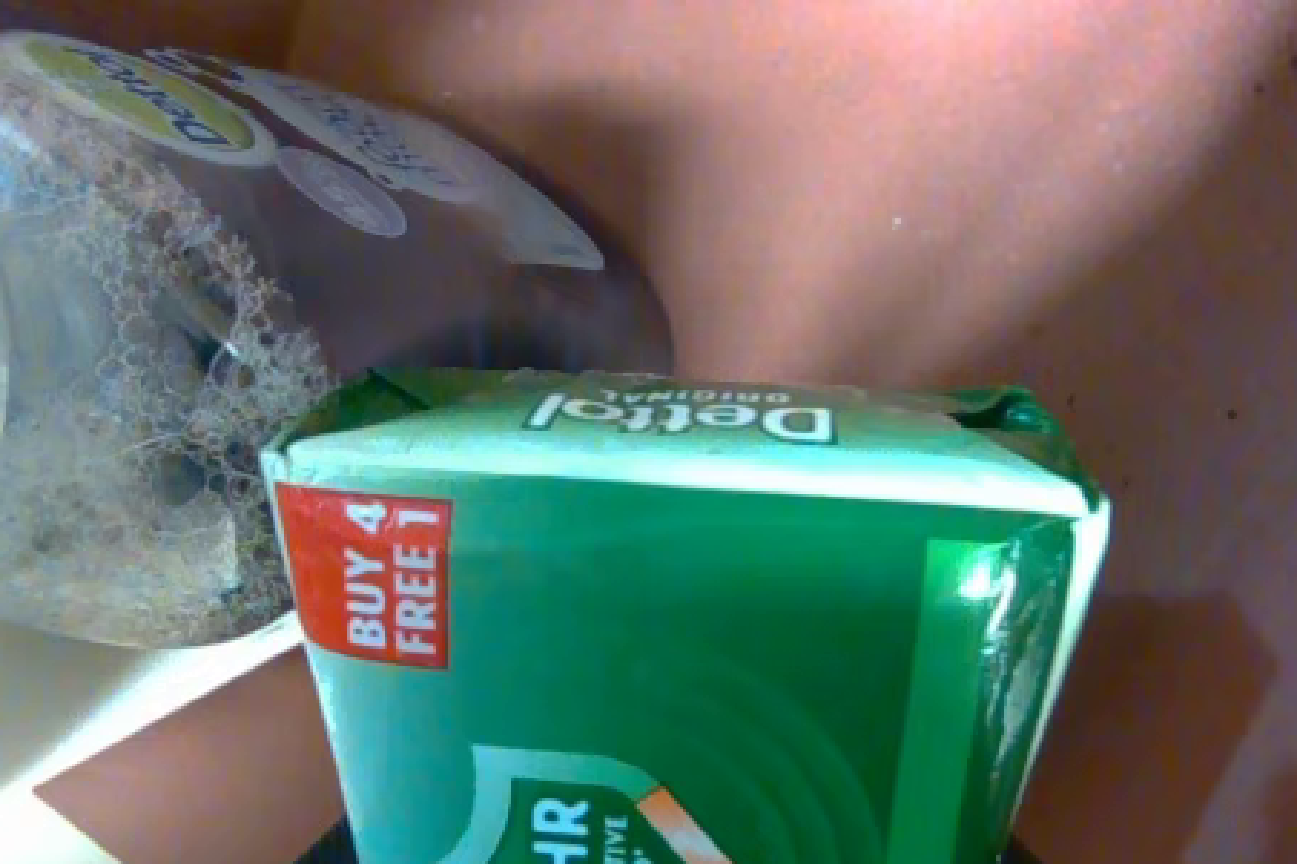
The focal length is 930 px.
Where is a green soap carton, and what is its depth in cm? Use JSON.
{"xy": [695, 604], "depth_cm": 5.8}
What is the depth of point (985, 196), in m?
0.144
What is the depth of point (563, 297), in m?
0.131
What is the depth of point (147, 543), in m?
0.080
